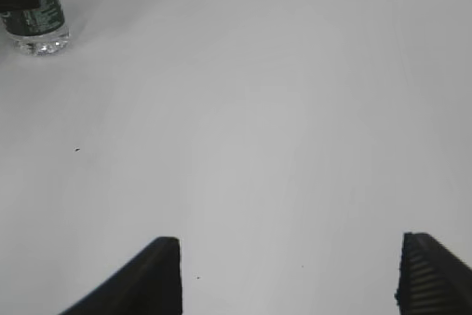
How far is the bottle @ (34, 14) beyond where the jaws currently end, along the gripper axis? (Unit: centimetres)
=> Around 37.7 centimetres to go.
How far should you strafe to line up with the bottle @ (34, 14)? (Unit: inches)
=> Should be 9.6 inches to the left.
